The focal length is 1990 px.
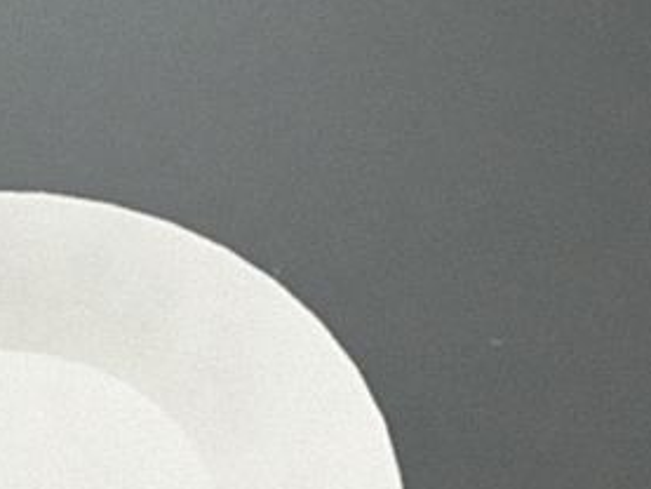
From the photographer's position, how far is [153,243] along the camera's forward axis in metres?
0.674

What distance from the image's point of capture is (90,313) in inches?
26.22

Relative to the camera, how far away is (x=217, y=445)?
2.094 ft

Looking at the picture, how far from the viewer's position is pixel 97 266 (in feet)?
2.204

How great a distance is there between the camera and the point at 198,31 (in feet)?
2.561
